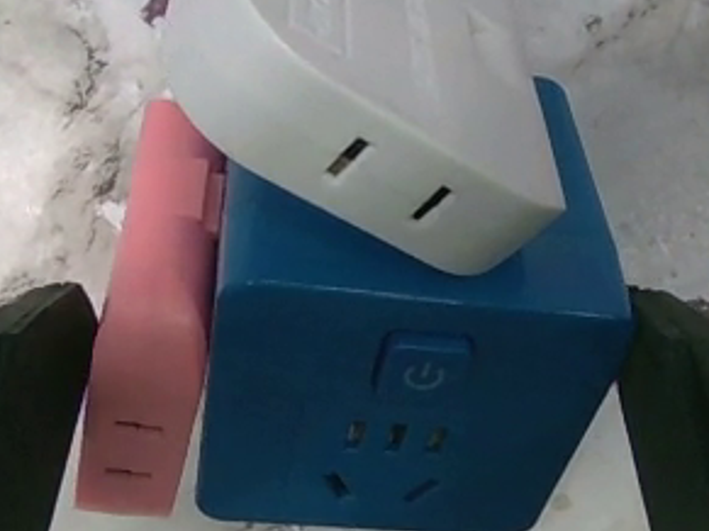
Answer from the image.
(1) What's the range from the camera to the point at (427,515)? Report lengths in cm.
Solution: 15.9
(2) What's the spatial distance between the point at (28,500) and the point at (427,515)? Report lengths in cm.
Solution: 6.3
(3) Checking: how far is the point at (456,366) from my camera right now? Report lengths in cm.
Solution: 13.2
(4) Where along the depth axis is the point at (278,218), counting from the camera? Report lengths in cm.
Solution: 12.8
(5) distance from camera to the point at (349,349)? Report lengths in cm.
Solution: 13.0
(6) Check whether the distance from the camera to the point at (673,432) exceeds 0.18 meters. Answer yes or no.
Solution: no
